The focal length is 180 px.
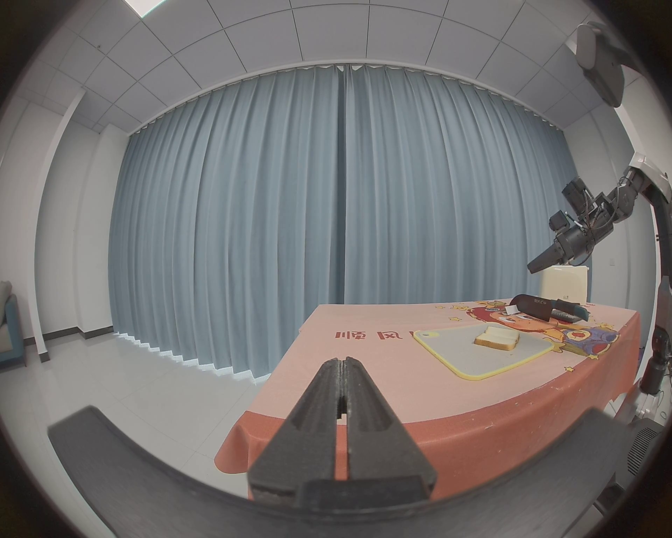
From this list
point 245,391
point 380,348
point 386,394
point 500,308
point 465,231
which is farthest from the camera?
point 465,231

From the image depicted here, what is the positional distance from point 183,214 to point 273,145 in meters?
0.926

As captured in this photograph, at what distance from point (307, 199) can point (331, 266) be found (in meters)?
0.478

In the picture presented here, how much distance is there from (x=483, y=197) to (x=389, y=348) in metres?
1.529

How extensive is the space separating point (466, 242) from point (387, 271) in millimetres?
652

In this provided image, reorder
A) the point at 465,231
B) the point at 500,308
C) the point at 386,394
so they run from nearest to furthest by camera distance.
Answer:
the point at 386,394 < the point at 500,308 < the point at 465,231

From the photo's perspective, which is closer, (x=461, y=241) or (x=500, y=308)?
(x=500, y=308)

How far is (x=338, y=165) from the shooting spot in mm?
1184

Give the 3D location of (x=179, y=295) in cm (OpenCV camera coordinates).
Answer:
(-131.4, 23.9, 123.4)

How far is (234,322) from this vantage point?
1.219 meters

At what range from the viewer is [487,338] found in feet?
0.897

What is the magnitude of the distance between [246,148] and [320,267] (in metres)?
1.131

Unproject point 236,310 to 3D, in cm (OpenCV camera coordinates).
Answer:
(-73.4, 32.2, 123.2)

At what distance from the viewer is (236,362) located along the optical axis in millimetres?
1209

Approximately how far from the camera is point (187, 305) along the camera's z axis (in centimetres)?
123.5

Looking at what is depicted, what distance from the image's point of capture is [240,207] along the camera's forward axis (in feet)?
4.021

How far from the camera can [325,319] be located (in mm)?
500

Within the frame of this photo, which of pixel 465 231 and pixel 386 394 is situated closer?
pixel 386 394

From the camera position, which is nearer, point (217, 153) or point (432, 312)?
point (432, 312)

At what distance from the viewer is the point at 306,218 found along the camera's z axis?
1177 mm

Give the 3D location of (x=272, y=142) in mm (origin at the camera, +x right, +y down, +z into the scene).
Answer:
(-486, -965, 1200)

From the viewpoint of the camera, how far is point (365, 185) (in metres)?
1.198

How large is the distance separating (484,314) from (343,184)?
108.6cm
